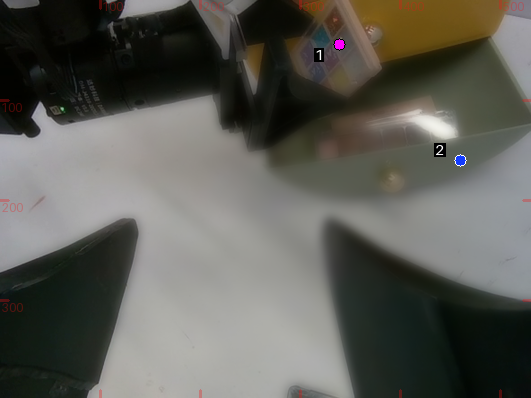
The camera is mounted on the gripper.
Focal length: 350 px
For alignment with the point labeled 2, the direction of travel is right.
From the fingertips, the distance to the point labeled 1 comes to 19.1cm.
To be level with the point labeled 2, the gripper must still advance 13.1cm.
